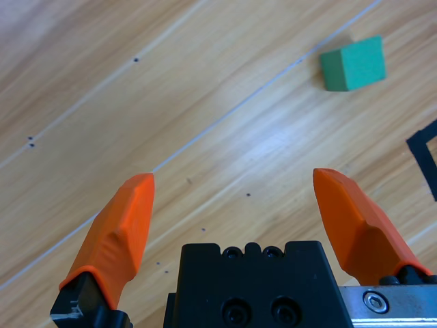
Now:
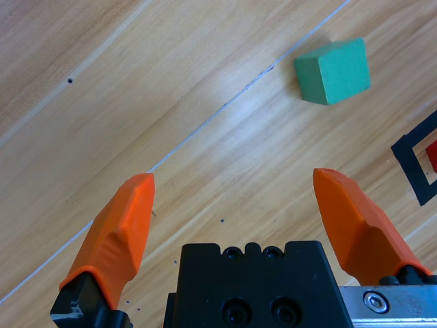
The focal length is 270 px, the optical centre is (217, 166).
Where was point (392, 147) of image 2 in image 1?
[407, 140]
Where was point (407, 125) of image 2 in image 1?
[422, 121]
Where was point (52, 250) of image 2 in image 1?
[101, 206]
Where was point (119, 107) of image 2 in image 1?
[171, 85]
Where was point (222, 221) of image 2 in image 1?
[248, 195]
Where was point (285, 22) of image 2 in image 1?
[314, 23]
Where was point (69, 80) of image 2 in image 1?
[134, 60]
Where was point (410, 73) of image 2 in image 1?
[425, 73]
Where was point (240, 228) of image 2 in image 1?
[264, 204]
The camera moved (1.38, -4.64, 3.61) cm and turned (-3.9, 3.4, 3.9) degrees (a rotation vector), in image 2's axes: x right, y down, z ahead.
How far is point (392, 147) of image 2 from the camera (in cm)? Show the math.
In image 1: (407, 140)
Lens distortion: small
Corrected for the turn = (407, 140) rotated by (3.9, -3.4, -3.9) degrees = (383, 111)
Parallax in y = 111 - 147 = -36 px
Pixels from centre = 111 - 166 = -55 px
Depth = (focal length * move down - pixels from centre * move ahead) / parallax = (270 * (-4.64) - (-55) * 3.61) / (-36) = (-1252.8 - (-198.55)) / (-36) = -1054.25 / (-36) = 29.3 cm
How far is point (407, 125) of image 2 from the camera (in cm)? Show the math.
In image 1: (422, 121)
Lens distortion: small
Corrected for the turn = (422, 121) rotated by (3.9, -3.4, -3.9) degrees = (397, 91)
Parallax in y = 91 - 125 = -34 px
Pixels from centre = 91 - 166 = -75 px
Depth = (focal length * move down - pixels from centre * move ahead) / parallax = (270 * (-4.64) - (-75) * 3.61) / (-34) = (-1252.8 - (-270.75)) / (-34) = -982.05 / (-34) = 28.9 cm
